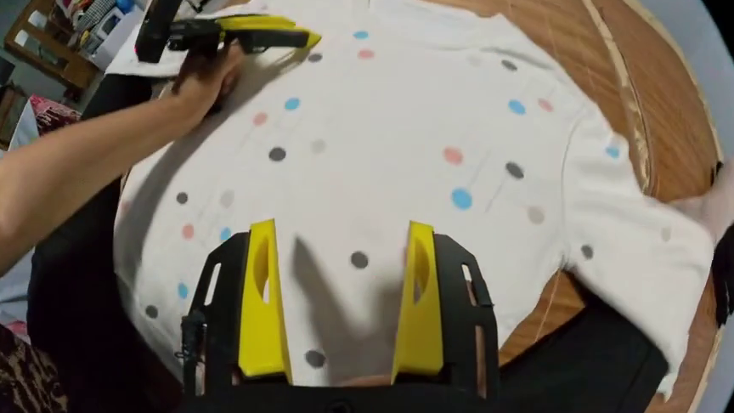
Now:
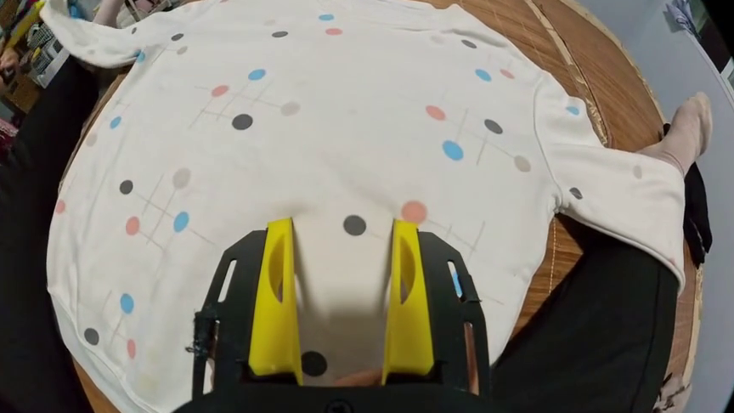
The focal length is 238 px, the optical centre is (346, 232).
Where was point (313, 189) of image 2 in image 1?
[331, 225]
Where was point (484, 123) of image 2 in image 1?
[505, 166]
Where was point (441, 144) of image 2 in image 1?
[452, 191]
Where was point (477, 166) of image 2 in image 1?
[484, 216]
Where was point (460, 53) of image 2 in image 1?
[497, 77]
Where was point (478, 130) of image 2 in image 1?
[496, 175]
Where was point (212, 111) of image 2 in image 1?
[252, 138]
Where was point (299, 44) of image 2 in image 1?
[332, 68]
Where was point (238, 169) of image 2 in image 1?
[272, 199]
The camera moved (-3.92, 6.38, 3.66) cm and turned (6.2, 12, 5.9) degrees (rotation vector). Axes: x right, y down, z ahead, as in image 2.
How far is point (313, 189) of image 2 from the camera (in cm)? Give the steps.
Same point in image 1: (331, 225)
Lens distortion: small
Without the rotation = (331, 225) rotated by (-6.2, -12, -5.9) degrees = (280, 255)
Disparity in y = 255 - 189 = 66 px
Pixels from centre = 255 - 232 = 23 px
Depth = (focal length × move down - pixels from centre × move ahead) / disparity = (238 × 6.38 - 23 × 3.66) / 66 = (1518.44 - 84.18) / 66 = 1434.26 / 66 = 21.7 cm
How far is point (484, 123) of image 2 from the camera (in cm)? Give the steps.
Same point in image 1: (505, 166)
Lens distortion: too large to triangulate
Depth by eye ≈ 23.3 cm
